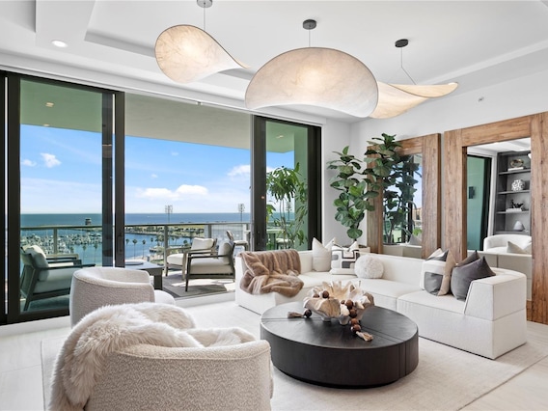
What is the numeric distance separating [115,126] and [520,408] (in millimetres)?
4437

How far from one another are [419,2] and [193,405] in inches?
125

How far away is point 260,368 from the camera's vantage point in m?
1.35

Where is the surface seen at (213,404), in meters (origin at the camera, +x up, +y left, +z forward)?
(-0.67, 0.20, 1.24)

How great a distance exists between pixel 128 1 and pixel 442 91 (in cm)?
272

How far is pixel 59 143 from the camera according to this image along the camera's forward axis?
3.98m

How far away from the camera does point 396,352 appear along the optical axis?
253cm

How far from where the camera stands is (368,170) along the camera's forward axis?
5.67m

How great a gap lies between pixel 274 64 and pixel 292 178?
3327 mm

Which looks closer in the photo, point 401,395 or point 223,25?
point 401,395

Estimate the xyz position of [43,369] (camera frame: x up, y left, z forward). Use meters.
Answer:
(-1.27, 1.78, 2.84)

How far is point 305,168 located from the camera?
6101 millimetres

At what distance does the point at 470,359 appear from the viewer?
3.05 meters

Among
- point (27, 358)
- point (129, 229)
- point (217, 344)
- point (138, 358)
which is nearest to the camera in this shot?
point (138, 358)

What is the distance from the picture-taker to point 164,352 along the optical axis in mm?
1229

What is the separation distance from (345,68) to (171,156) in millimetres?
5980

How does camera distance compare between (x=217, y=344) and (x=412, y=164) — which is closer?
(x=217, y=344)

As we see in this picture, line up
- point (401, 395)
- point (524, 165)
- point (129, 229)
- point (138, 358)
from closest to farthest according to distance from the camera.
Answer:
point (138, 358)
point (401, 395)
point (524, 165)
point (129, 229)

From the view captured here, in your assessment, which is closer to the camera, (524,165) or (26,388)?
(26,388)

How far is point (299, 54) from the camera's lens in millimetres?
2552

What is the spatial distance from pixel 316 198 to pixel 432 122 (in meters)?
2.04

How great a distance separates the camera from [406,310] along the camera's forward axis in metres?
3.68

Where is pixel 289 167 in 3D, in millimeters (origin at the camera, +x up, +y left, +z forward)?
(602, -249, 5907)
